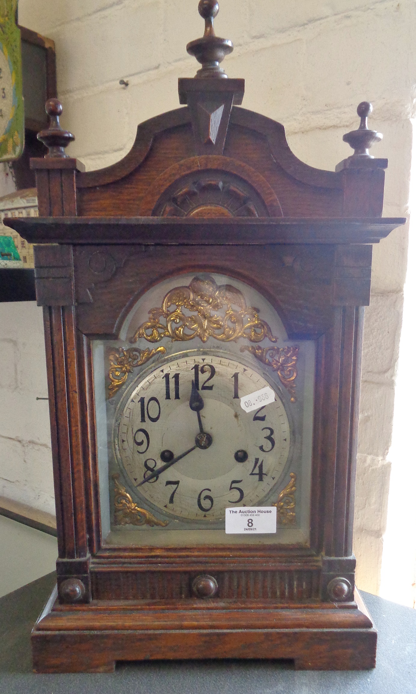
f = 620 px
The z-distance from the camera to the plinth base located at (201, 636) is 503 mm.
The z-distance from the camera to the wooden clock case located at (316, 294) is 493 mm.
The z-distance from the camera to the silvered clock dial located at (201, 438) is 518 mm.
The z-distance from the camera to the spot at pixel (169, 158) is 481 mm.
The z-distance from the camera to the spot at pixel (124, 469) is 529 mm.
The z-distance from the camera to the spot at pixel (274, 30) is 652 mm.
